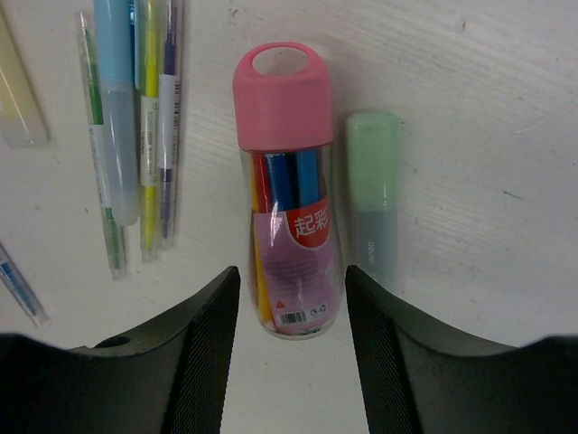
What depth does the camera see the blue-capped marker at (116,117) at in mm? 180 millimeters.
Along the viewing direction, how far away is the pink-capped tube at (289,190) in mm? I'd say 149 millimeters.
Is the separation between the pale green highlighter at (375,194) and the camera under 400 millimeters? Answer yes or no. Yes
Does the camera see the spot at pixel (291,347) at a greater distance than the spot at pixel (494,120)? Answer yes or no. Yes
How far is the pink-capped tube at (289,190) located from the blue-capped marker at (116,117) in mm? 103 millimeters
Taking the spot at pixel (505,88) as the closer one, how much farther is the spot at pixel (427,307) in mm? I'd say 50 millimeters.
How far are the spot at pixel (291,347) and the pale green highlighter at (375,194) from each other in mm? Close to 123 millimeters.
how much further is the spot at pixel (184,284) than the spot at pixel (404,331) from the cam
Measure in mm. That's about 150 millimeters.
